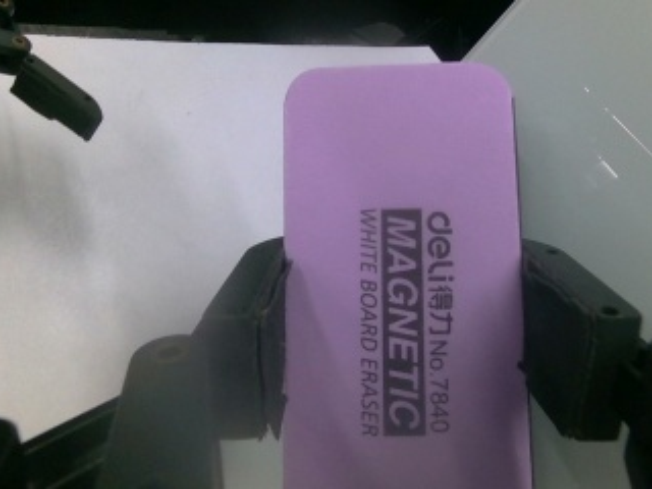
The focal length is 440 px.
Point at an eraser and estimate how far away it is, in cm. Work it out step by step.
Pixel: (406, 420)
Endpoints: (290, 276), (518, 276)
Apparent size = 518 - 290 = 228 px
True size ≈ 4.5 cm
Depth = focal length * true size / apparent size = 440 * 4.5 / 228 = 8.7 cm
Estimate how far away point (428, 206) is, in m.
0.087
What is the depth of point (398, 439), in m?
0.085
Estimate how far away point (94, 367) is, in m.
0.222
